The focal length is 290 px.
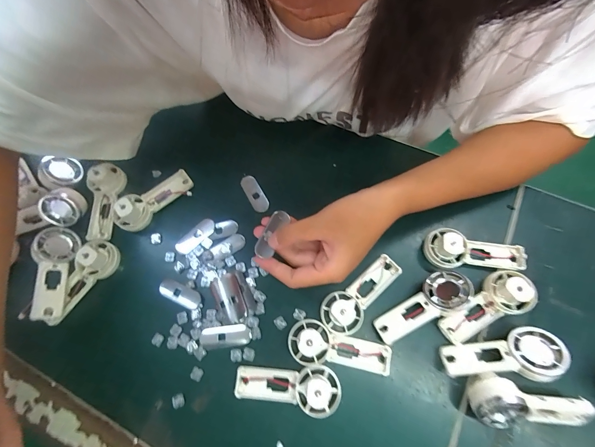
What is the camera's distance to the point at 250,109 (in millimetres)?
334

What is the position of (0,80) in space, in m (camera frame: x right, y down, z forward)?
(-0.218, -0.105, 0.214)

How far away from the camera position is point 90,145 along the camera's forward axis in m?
0.30

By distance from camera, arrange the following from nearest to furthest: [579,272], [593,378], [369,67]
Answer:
[369,67] < [593,378] < [579,272]

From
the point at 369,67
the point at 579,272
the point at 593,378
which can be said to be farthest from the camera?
the point at 579,272

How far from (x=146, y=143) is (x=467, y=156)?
1.170 feet

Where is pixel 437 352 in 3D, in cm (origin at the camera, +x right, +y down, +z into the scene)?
(13.6, 12.6, 28.4)

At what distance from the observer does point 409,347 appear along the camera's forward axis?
278 millimetres

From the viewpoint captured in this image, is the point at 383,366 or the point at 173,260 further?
the point at 173,260

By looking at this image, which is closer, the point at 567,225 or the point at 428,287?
the point at 428,287

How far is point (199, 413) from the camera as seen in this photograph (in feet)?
0.88

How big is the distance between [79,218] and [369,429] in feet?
1.22

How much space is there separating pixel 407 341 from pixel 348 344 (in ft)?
0.19

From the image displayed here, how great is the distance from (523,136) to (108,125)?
0.42m

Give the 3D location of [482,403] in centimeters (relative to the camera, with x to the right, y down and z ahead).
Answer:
(15.1, 14.7, 23.8)

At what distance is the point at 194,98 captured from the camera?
0.36m

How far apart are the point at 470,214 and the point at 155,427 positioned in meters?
0.38

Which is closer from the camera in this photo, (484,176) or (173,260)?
(484,176)

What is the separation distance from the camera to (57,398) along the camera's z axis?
27.8 cm

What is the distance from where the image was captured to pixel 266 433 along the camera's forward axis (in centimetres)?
26.4

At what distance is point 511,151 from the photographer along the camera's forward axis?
284mm

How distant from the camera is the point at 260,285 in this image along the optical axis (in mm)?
306

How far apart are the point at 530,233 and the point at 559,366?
132 millimetres
